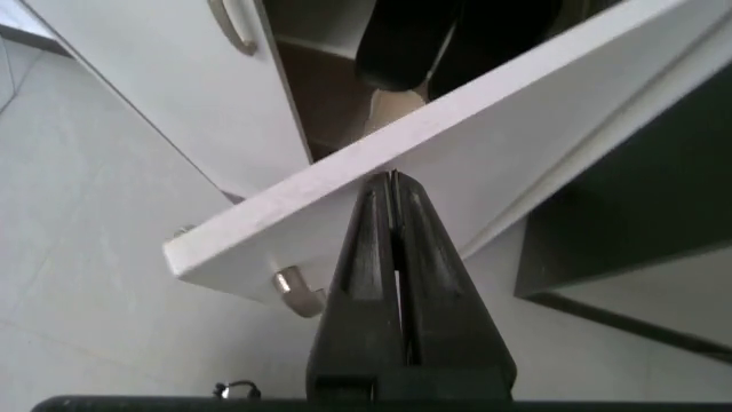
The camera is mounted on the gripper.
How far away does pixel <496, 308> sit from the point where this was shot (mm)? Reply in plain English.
The depth of pixel <496, 308> is 943 mm.

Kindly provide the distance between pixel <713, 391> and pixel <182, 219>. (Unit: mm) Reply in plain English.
The distance from pixel <713, 391> to pixel <182, 219> is 1372 mm.

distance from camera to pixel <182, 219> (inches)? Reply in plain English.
Measured from the camera, pixel <182, 219> is 39.7 in away.

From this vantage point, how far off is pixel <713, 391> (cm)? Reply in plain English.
Pixel <713, 391> has a depth from the camera of 86.7 cm.

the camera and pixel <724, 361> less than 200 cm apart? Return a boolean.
true

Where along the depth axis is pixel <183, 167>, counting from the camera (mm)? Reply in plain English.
Measured from the camera, pixel <183, 167> is 1038 mm away.

